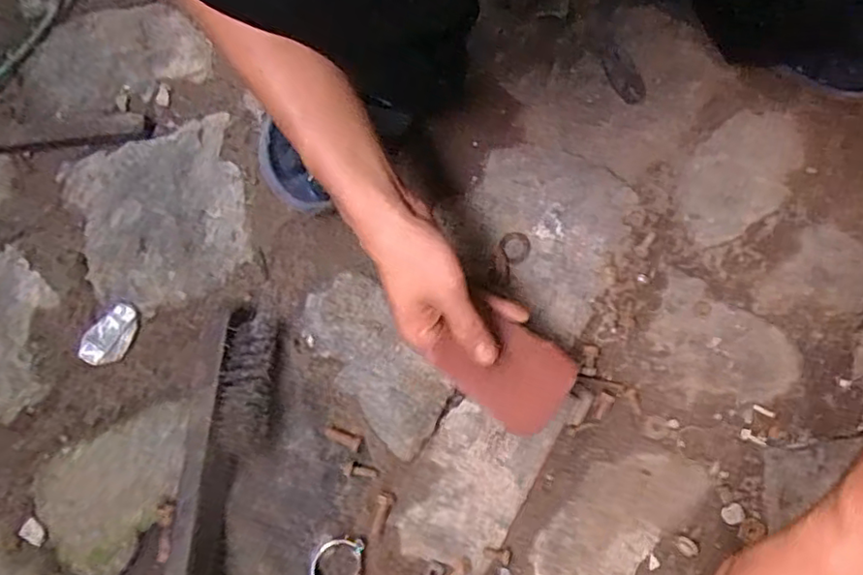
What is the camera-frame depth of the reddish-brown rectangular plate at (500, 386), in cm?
44.8
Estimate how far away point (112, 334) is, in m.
0.54
